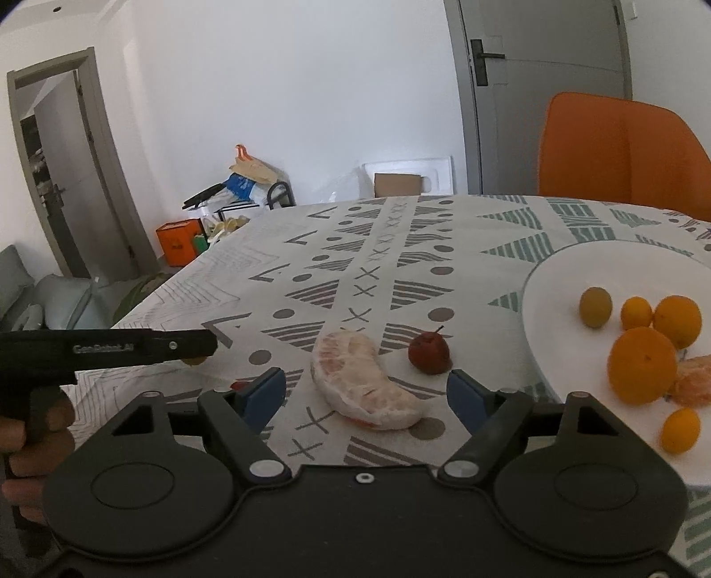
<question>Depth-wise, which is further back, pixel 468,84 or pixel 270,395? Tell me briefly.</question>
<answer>Farther: pixel 468,84</answer>
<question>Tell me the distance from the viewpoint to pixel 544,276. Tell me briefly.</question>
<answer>Looks like 19.5 cm.</answer>
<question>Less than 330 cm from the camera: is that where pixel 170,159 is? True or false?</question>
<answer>true</answer>
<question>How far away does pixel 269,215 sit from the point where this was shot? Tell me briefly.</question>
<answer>It's roughly 52.7 cm from the lens.</answer>
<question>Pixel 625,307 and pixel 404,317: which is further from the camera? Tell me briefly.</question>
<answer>That would be pixel 404,317.</answer>
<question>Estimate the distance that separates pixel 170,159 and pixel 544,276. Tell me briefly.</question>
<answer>Roughly 255.7 cm.</answer>
